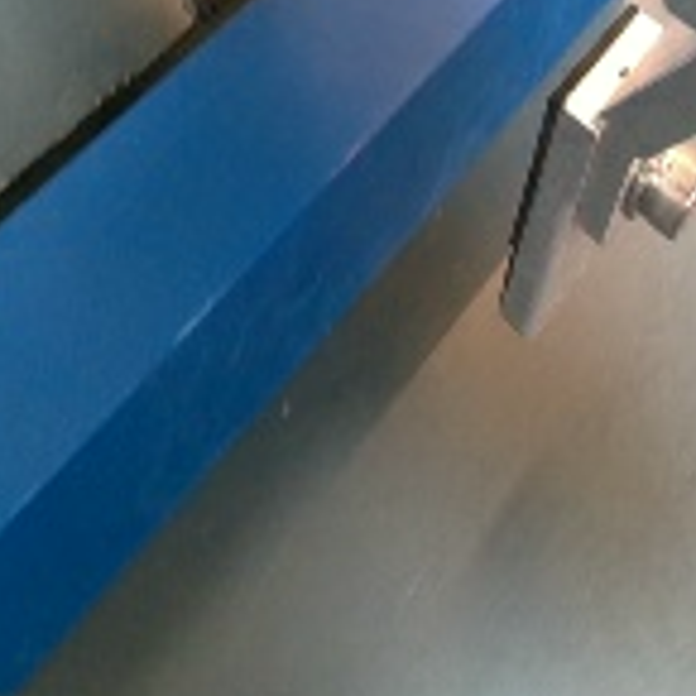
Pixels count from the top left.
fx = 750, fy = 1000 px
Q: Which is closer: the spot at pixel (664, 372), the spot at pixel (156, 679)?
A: the spot at pixel (156, 679)
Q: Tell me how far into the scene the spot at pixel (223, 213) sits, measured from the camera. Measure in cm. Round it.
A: 13 centimeters
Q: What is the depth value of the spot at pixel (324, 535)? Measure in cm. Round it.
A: 15 centimeters
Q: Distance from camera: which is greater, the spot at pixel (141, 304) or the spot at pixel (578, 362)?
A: the spot at pixel (578, 362)
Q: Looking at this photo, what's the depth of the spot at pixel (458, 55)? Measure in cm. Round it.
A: 15 centimeters
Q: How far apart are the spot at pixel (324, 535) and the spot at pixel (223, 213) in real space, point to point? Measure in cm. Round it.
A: 5 centimeters
